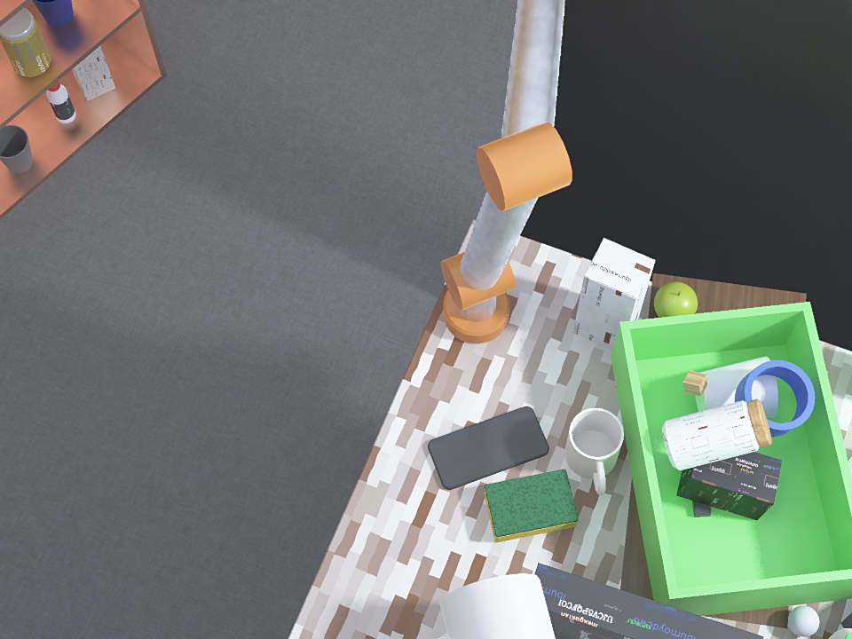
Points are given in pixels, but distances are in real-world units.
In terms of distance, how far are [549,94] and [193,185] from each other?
1.77 metres

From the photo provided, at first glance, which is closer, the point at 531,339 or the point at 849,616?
the point at 849,616

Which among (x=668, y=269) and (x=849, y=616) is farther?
(x=668, y=269)

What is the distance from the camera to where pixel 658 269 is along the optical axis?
2.65m

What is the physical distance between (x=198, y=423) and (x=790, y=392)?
1.38 metres

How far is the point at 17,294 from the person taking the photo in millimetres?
3187

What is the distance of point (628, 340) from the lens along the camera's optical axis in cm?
200.2

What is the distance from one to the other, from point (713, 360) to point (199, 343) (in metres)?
1.35

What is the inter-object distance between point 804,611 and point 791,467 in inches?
8.27

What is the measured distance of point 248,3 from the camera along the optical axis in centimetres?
348.9

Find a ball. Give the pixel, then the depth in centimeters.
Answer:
[803,621], 192.6 centimeters

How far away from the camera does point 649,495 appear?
192.7 cm

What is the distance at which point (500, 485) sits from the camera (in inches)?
79.24

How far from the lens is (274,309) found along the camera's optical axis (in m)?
3.17

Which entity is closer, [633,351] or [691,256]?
[633,351]

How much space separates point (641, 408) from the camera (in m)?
1.96

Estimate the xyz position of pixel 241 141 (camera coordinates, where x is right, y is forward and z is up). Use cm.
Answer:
(-41.1, 333.6, 39.7)

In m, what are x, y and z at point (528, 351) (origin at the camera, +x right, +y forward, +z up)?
(0.146, 2.128, -0.046)
